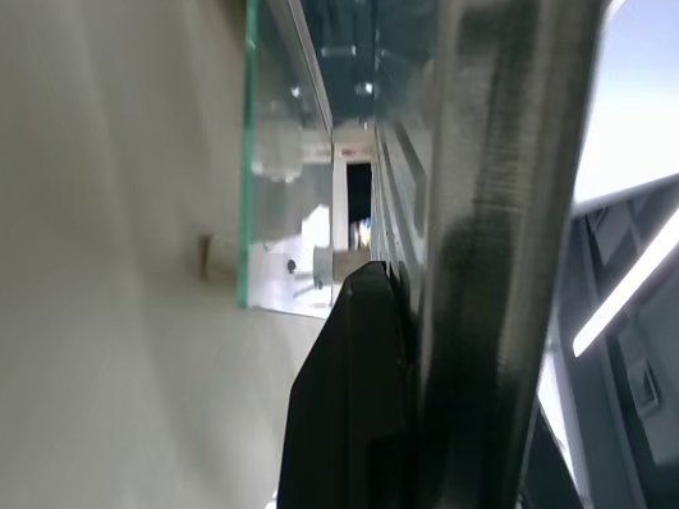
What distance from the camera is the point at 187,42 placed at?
16.3 cm

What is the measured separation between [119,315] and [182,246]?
3.6 centimetres

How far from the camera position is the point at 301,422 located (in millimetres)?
62

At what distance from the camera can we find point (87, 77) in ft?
0.390

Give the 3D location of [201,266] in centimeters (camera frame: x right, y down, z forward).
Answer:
(-4.8, 0.4, 17.6)

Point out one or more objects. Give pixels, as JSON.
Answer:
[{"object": "glass door", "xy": [281, 128]}]

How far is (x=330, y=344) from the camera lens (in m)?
0.069

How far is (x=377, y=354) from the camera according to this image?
0.214 feet

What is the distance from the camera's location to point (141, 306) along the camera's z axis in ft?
0.468

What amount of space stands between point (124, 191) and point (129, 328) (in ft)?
0.121

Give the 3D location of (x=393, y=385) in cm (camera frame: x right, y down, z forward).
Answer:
(0.7, 1.6, 6.2)

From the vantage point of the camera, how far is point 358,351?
0.216 ft

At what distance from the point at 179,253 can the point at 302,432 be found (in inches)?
4.44

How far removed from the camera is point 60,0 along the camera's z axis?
0.110 metres

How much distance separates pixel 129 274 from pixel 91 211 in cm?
2.2
